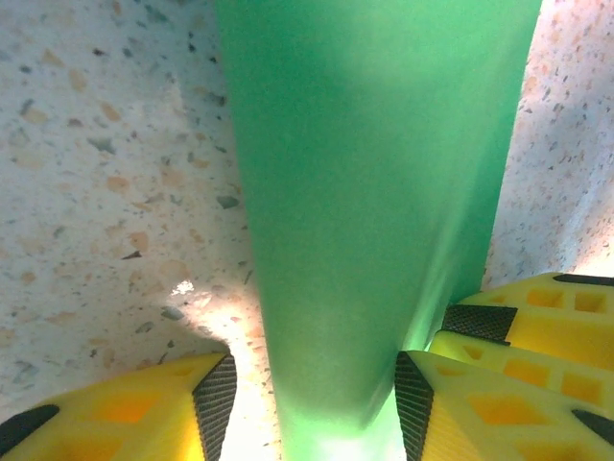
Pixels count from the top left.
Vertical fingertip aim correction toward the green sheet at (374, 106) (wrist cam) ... Up
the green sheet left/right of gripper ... Right
